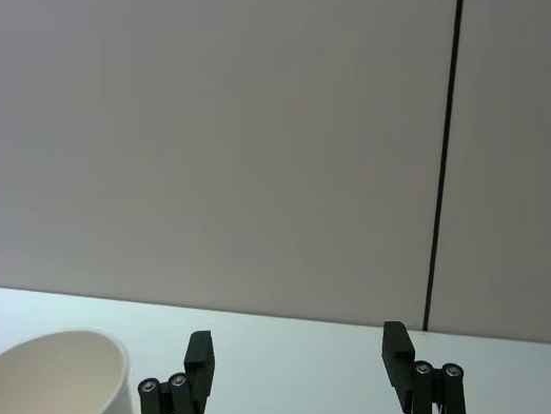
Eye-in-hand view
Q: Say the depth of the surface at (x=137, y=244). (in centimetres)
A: 42.9 centimeters
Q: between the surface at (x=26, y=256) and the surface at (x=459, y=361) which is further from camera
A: the surface at (x=26, y=256)
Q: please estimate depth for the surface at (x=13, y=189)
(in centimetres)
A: 44.1 centimeters
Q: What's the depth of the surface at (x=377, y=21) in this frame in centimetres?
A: 28.1 centimeters
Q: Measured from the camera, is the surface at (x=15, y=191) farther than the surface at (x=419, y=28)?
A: yep
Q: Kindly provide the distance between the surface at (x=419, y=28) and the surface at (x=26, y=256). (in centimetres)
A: 46.7 centimeters
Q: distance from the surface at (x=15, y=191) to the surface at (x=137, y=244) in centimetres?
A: 14.3 centimeters
